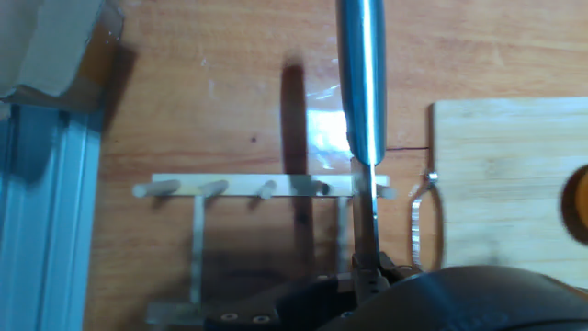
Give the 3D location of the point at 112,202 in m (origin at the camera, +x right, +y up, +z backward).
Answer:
(-0.173, -0.033, -0.385)

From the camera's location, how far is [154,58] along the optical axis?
0.388 m

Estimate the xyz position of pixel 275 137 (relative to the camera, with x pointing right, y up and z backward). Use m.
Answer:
(-0.023, 0.028, -0.391)

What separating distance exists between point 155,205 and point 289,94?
163mm

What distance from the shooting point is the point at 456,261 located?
15.01 inches

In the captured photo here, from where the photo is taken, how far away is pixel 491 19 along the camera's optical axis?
0.400m

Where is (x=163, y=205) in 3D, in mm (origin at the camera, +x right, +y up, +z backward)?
(-127, -35, -387)

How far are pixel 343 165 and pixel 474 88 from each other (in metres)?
0.146

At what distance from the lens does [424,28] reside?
15.64 inches

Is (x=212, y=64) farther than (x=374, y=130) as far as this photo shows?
Yes

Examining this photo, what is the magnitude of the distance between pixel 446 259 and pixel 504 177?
92mm

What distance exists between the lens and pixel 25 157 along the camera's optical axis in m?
0.383

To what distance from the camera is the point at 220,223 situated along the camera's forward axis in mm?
389

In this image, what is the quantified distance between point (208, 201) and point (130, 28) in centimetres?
17.6

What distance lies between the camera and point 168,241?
1.270 feet

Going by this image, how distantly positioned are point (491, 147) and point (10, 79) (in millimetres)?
378

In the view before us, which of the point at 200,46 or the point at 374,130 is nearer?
the point at 374,130

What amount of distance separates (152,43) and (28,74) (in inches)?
5.69

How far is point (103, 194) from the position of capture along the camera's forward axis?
38.5 cm

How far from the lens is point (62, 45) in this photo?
25.8cm
